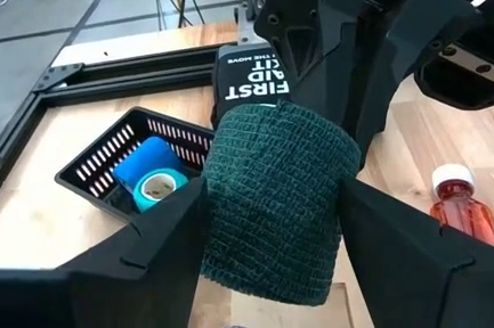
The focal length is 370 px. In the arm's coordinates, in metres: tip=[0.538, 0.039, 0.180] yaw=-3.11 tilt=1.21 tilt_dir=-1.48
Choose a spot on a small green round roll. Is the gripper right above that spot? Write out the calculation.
Small green round roll: pixel (272, 202)
Spot straight below the gripper: (275, 190)
Offset right in the picture ≈ 0.000 m
Offset up in the picture ≈ -0.009 m
Picture right, in the arm's axes = (cos(yaw), sin(yaw)) = (cos(-3.11), sin(-3.11)) = (-1.000, -0.032)
Picture up, in the arm's axes = (-sin(yaw), cos(yaw)) = (0.032, -1.000)
Move = offset right × picture right + offset up × picture up = 0.000 × (-1.000, -0.032) + (-0.009) × (0.032, -1.000) = (0.000, 0.009) m
Goal = tip + move = (0.538, 0.039) + (0.000, 0.009) = (0.538, 0.048) m
Length of the move = √(0.000² + 0.009²) = 0.009 m
Lined up (within 0.02 m)? 0.009 < 0.02, so yes
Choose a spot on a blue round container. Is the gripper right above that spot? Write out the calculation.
Blue round container: pixel (143, 157)
Spot straight below the gripper: (275, 190)
Offset right in the picture ≈ -0.128 m
Offset up in the picture ≈ 0.170 m
Picture right, in the arm's axes = (cos(yaw), sin(yaw)) = (cos(-3.11), sin(-3.11)) = (-1.000, -0.032)
Picture up, in the arm's axes = (-sin(yaw), cos(yaw)) = (0.032, -1.000)
Move = offset right × picture right + offset up × picture up = -0.128 × (-1.000, -0.032) + 0.170 × (0.032, -1.000) = (0.133, -0.166) m
Goal = tip + move = (0.538, 0.039) + (0.133, -0.166) = (0.671, -0.127) m
Length of the move = √(0.133² + (-0.166)²) = 0.213 m
Lined up (within 0.02 m)? 0.213 ≥ 0.02, so no
